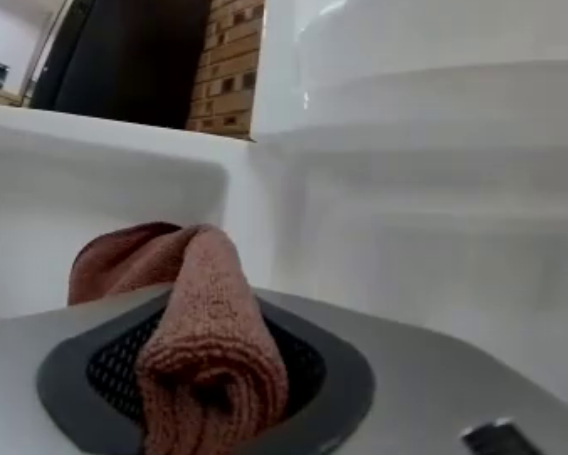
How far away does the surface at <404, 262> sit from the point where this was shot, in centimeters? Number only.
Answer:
15.0
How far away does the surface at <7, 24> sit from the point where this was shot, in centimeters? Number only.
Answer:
102.0
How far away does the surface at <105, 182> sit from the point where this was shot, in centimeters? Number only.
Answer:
14.6
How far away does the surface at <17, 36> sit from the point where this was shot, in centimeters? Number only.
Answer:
117.6
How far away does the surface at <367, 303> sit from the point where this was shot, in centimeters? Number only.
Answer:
15.9
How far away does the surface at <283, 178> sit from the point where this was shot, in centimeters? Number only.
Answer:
14.6
